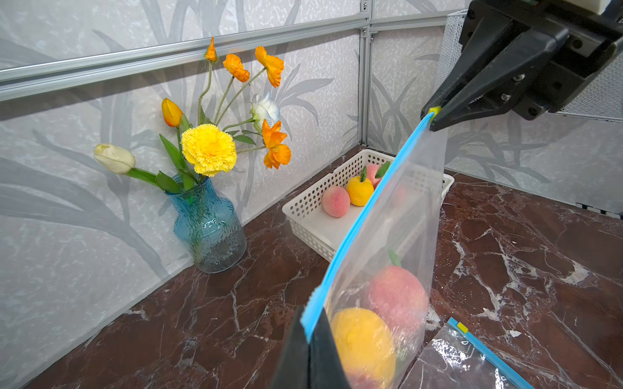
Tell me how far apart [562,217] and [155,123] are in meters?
0.89

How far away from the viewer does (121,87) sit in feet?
1.19

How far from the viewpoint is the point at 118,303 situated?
45.4 cm

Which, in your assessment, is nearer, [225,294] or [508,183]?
[225,294]

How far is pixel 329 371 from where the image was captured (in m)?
0.06

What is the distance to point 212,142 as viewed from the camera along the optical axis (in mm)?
316

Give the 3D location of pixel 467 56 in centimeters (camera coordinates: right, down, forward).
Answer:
(12.3, -10.1, 17.2)

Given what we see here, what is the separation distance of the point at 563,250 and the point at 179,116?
2.558ft

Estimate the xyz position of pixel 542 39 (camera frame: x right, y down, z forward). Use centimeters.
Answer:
(15.6, -9.7, 14.6)

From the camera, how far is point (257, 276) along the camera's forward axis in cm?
47.1

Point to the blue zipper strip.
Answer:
[364,216]

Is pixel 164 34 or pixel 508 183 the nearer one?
pixel 164 34

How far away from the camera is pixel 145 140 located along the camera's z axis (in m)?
0.41

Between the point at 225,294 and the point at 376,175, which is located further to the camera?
the point at 376,175

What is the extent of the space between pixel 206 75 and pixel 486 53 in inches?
18.47

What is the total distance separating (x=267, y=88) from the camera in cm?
56.3

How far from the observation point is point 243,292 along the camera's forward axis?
0.45 metres

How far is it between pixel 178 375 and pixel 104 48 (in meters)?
0.49
